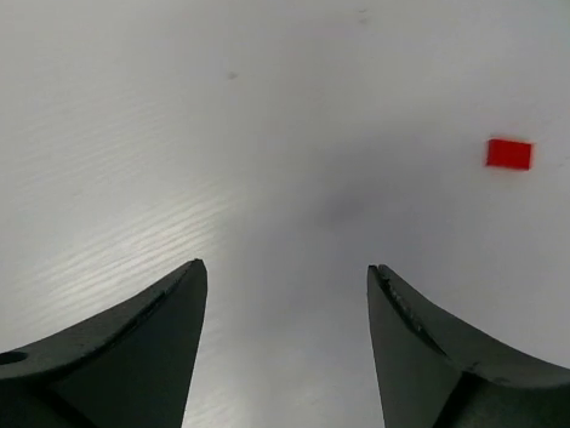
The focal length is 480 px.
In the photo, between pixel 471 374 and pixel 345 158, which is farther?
pixel 345 158

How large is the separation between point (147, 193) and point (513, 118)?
217 millimetres

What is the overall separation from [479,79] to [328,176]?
10.7 centimetres

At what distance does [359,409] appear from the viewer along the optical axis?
273mm

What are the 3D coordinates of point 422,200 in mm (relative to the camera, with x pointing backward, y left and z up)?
(-273, -80, 8)

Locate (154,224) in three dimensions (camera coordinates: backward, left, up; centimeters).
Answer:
(-26.7, 7.2, -0.6)

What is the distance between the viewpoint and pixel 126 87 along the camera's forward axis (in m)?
0.265

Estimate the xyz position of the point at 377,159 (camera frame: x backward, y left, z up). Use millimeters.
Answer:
(-272, -54, 31)

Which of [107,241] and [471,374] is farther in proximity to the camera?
[107,241]

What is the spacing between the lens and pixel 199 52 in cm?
26.7

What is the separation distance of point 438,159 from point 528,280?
0.091m

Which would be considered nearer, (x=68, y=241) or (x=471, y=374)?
(x=471, y=374)

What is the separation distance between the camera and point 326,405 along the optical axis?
27.2cm

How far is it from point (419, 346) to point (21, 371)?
63 mm

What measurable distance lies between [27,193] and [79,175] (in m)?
0.030

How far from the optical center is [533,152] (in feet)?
0.889

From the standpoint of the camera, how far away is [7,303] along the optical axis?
0.264 metres

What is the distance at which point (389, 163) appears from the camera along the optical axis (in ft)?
0.892

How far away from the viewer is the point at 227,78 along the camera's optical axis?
0.878 feet

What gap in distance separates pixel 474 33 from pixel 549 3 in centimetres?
5.1

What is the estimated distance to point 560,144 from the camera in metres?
0.277
